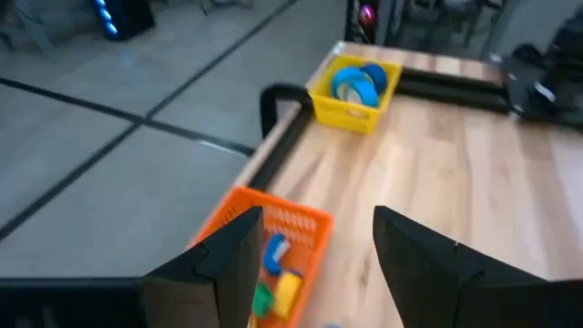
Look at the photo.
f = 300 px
[INFO] the spot at pixel (182, 17) distance to camera: 10.8 feet
[INFO] estimated 3D distance, the spot at pixel (327, 117) to the spot at pixel (447, 204): 0.7 feet
[INFO] true distance the spot at pixel (127, 178) to the spot at pixel (182, 17): 8.1 feet
[INFO] the spot at pixel (219, 196) camera distance: 4.9 feet
[INFO] the spot at pixel (53, 112) farther than the spot at pixel (33, 232) by: 2.2 feet
[INFO] range to the spot at pixel (447, 204): 1.2 feet
[INFO] lens-to-spot at pixel (327, 117) distance: 1.5 feet
[INFO] d(the spot at pixel (53, 112), the spot at pixel (33, 232)): 3.5 feet
